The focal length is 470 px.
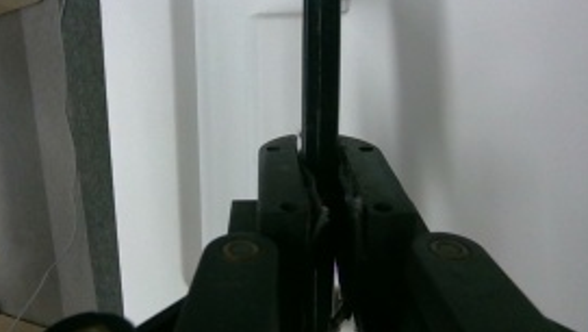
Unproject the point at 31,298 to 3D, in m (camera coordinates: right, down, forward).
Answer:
(-0.962, 0.483, 1.708)

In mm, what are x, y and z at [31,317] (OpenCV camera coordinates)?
(-969, 559, 1724)

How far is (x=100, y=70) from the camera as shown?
134.9cm

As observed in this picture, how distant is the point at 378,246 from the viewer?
7.8 centimetres

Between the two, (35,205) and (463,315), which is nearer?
(463,315)

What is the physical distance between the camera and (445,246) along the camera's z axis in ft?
0.244

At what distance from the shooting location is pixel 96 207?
1.449m

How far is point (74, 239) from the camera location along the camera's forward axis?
1.527 metres

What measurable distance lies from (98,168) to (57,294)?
0.532 metres

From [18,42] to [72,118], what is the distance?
36.8 centimetres

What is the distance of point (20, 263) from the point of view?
1711 mm

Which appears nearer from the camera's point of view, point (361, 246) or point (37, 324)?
point (361, 246)

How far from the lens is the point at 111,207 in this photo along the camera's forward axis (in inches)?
55.56

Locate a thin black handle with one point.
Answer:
(322, 44)

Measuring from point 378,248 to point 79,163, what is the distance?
1.545 meters

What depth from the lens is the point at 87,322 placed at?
2.35 inches

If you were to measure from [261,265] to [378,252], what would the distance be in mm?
21

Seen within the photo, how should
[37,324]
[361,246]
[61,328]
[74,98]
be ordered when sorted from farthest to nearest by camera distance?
[37,324]
[74,98]
[361,246]
[61,328]
